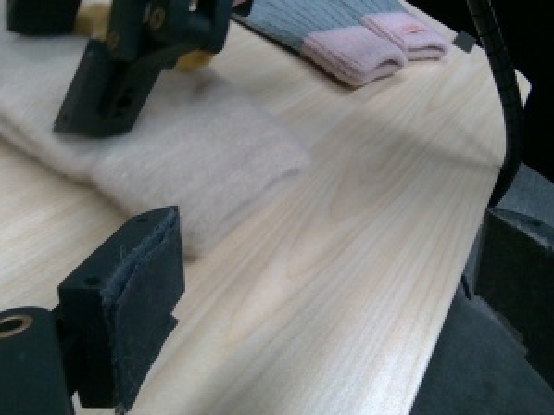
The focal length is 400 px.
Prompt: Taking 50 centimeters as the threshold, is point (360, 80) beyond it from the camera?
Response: no

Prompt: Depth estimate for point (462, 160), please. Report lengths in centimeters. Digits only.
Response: 27.0

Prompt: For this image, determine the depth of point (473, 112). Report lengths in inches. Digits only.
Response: 12.7

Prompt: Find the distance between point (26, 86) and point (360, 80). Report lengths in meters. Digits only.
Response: 0.193

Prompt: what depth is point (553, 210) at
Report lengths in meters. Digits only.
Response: 1.253

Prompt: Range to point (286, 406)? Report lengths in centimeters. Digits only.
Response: 13.7

